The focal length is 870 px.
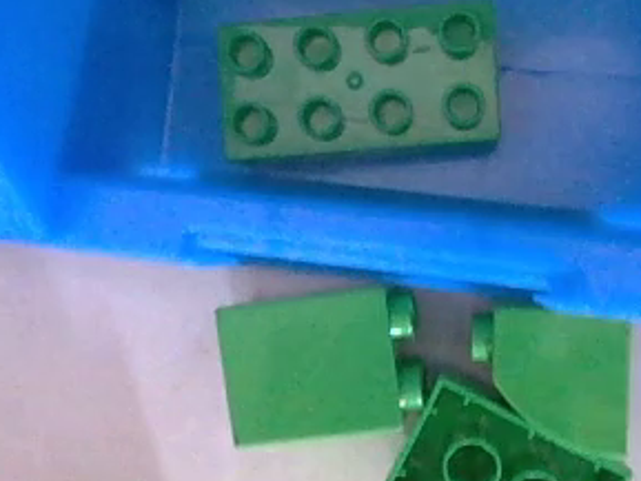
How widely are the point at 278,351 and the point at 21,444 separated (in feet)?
0.293

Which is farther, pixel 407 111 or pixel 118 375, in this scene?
pixel 118 375

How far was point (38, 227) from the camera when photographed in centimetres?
16.9

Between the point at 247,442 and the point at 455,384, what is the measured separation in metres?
0.048

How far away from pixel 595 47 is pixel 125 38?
0.109 m

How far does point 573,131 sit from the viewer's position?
0.682 feet

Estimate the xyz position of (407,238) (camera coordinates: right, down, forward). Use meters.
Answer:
(0.016, 0.000, 0.163)

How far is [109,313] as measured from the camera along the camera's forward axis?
0.760ft

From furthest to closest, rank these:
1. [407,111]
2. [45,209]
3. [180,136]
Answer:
[180,136] → [407,111] → [45,209]

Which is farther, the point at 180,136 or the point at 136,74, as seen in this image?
the point at 180,136

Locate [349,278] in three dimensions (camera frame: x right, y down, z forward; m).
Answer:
(0.007, 0.010, 0.220)

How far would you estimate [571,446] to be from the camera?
0.594 ft

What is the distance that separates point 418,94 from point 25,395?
0.132 metres

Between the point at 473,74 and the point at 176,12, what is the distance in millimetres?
78

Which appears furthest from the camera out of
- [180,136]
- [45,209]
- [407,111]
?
[180,136]

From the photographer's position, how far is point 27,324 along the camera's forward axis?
23.5cm

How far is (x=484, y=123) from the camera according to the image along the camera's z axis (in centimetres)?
19.3

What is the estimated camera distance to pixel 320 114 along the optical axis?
20.0 centimetres

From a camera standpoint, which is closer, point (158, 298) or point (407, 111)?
point (407, 111)

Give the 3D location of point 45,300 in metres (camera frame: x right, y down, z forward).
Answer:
(-0.073, 0.016, 0.235)

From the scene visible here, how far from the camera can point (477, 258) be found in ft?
0.528

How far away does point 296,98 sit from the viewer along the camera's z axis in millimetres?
200

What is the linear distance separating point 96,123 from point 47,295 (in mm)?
67
